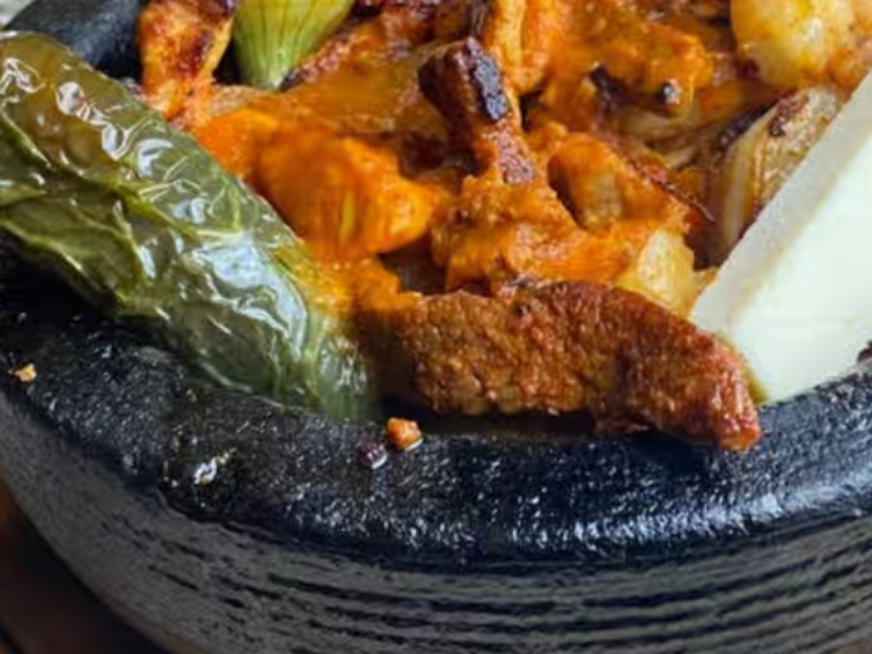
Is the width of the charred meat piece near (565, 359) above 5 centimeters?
no

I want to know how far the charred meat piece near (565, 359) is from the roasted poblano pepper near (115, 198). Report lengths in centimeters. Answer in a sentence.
It's about 7.7 centimeters.

